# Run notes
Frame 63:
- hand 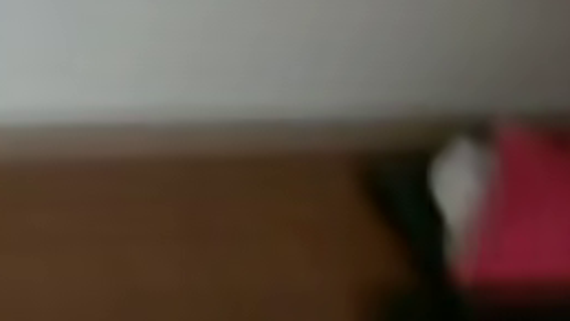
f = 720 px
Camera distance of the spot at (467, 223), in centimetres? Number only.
49.9

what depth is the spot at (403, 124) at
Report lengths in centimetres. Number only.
60.3

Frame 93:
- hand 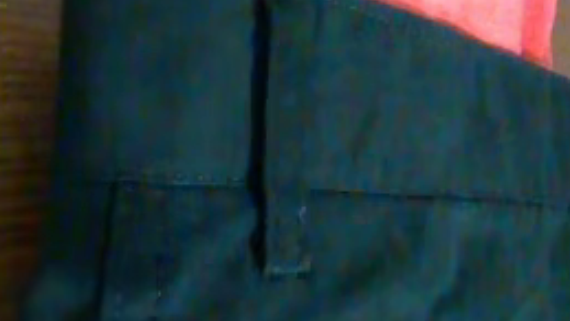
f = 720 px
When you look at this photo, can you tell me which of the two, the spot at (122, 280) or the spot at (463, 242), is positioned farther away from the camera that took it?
spot at (463, 242)

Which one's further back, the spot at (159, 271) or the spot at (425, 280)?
spot at (425, 280)

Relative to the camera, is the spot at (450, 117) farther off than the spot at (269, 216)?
yes

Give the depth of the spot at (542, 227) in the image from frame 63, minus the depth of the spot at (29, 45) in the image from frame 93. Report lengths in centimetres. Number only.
35.2

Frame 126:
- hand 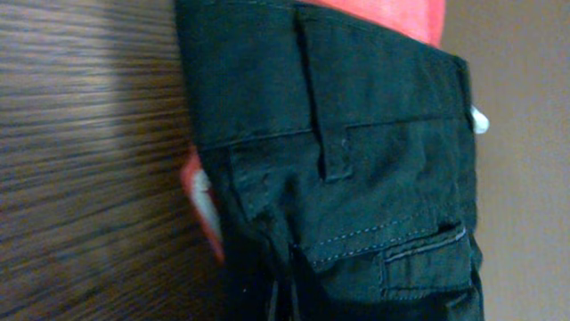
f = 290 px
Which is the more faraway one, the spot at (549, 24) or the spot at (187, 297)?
spot at (549, 24)

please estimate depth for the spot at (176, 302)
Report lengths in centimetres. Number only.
9.2

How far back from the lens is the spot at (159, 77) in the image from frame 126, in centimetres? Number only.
9.5

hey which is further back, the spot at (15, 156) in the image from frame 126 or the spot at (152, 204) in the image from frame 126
spot at (152, 204) in the image from frame 126

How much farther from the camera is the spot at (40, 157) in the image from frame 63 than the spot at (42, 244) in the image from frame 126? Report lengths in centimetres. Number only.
41.9

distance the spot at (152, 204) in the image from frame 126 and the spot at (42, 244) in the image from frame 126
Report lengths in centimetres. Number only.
2.8

